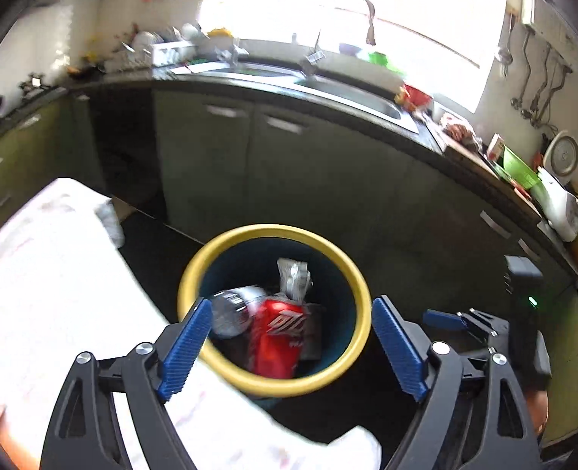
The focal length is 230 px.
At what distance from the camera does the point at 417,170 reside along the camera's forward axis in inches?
18.54

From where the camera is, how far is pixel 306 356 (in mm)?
303

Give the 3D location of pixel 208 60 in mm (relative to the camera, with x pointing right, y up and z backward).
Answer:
(-394, 865, -871)

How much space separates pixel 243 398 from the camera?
0.156 metres

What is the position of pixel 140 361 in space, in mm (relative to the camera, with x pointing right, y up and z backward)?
(-52, -44, -61)

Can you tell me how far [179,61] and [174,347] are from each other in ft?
4.287

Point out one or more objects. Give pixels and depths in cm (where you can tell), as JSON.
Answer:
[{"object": "yellow-rimmed bin", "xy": [361, 297], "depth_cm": 28.2}, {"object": "crumpled silvery wrapper", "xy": [293, 277], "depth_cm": 32.8}, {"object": "white cloth", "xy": [56, 286]}, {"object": "red cola can", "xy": [278, 339], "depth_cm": 27.3}, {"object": "steel sink", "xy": [367, 99], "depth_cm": 72.5}, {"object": "clear plastic bottle", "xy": [231, 311]}]

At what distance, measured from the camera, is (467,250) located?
0.531 metres

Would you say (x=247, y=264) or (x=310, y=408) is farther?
(x=310, y=408)

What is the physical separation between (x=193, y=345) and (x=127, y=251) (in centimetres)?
113.5

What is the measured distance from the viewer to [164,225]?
1087 millimetres

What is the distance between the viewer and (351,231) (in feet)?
2.161

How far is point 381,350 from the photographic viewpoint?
866mm

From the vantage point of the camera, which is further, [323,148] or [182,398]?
[323,148]

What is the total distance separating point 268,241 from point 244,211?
450mm

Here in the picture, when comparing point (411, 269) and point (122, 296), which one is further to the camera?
point (411, 269)

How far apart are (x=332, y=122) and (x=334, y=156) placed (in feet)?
0.283

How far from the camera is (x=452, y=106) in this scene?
0.710 meters
